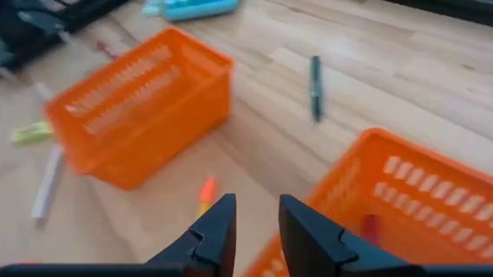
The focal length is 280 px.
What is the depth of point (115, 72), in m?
0.280
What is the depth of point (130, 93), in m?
0.297
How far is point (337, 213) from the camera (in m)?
0.180
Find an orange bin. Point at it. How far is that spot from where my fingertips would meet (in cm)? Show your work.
Where the fingertips would meet: pixel (262, 205), depth ≈ 10.9 cm
Orange bin: pixel (146, 104), depth ≈ 30.9 cm
Forward = object depth - fingertip depth = 30.9 - 10.9 = 20.0 cm
Right of the fingertips ≈ -10.8 cm
Down from the fingertips ≈ -7.6 cm
Total distance = √(forward² + right² + down²) = √(20.0² + (-10.8)² + (-7.6)²) = 24.0 cm
